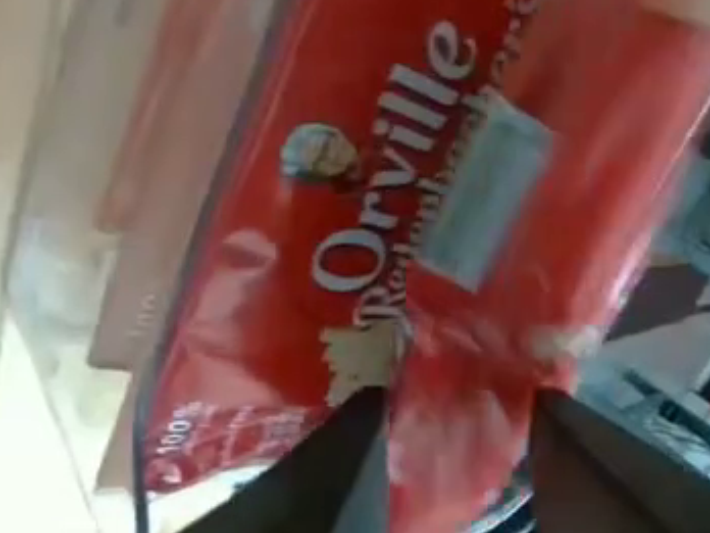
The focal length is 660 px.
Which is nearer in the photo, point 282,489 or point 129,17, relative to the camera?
point 282,489

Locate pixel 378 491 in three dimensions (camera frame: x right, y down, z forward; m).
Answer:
(0.003, 0.032, 0.091)

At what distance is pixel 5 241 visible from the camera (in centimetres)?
16.8

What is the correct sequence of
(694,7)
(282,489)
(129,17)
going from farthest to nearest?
1. (129,17)
2. (694,7)
3. (282,489)

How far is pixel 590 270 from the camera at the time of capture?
9.9cm

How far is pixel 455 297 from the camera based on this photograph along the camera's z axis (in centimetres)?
10.6

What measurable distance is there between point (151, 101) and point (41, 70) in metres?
0.027

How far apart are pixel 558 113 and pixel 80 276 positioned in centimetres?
13.9

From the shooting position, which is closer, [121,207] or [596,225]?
[596,225]

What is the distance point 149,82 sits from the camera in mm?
173

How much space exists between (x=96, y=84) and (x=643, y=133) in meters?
0.129

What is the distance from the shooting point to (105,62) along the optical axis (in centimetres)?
16.5

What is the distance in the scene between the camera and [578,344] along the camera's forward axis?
101 millimetres

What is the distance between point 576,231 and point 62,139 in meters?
0.127

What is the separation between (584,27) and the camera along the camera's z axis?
9.6 cm

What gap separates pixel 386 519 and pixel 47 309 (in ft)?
0.401

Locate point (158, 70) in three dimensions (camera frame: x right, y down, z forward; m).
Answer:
(-0.050, -0.049, 0.173)

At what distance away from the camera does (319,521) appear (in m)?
0.063

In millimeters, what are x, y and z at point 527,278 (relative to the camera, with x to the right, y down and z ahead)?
(27, 2, 102)

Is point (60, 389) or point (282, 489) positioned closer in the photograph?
point (282, 489)

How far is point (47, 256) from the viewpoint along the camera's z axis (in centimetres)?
17.7

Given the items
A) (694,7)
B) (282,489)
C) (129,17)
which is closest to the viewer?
(282,489)

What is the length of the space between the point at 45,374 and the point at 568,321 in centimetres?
15.5
